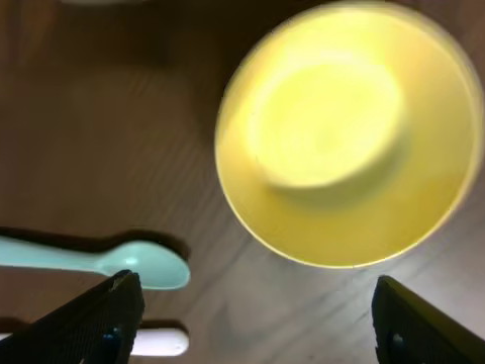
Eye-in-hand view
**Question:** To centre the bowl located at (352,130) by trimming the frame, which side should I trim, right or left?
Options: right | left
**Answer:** left

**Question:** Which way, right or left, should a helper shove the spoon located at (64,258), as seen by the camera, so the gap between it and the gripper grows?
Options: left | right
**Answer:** left

